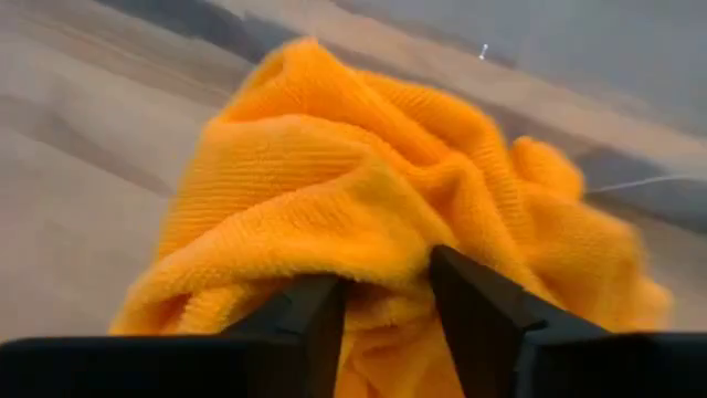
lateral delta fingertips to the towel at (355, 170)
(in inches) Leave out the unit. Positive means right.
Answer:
-0.5
